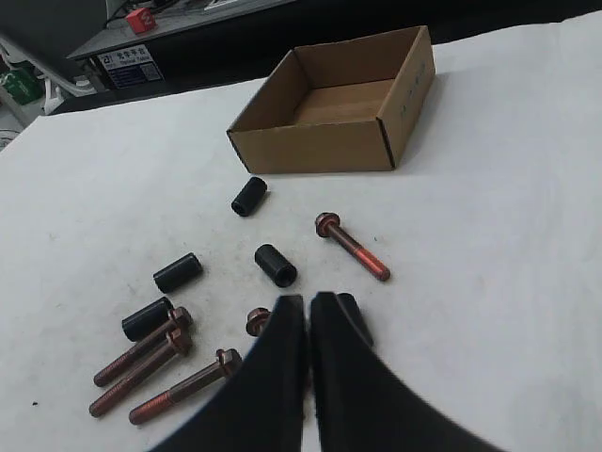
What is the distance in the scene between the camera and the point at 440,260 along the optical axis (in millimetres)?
279

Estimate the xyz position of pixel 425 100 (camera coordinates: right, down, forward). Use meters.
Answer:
(0.110, -0.096, 0.421)

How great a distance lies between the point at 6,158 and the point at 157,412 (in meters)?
0.59

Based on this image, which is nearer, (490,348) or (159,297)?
(490,348)

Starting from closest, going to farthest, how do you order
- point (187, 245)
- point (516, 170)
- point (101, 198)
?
point (516, 170) → point (187, 245) → point (101, 198)

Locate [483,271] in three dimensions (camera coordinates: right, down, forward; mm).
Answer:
(101, 37, 261)

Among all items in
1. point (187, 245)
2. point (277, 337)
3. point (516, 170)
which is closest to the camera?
point (277, 337)

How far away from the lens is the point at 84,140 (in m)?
0.64

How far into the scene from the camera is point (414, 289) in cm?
27.1

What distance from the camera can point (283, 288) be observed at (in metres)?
0.31

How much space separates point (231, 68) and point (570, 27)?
1.418 ft

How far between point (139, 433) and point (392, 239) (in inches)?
7.49

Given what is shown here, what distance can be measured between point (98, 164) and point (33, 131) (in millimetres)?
266

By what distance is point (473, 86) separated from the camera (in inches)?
15.94

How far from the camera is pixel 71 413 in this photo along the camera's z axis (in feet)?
0.96

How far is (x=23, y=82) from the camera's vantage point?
9.916ft

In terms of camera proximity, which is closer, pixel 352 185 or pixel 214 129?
pixel 352 185

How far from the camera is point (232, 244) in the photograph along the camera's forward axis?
362 mm

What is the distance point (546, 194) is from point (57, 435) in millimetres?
331

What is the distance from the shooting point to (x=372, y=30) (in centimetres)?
59.6

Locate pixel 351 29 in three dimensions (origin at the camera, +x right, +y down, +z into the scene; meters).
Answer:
(0.061, -0.230, 0.606)

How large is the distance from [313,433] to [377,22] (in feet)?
1.86

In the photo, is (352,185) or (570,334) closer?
(570,334)
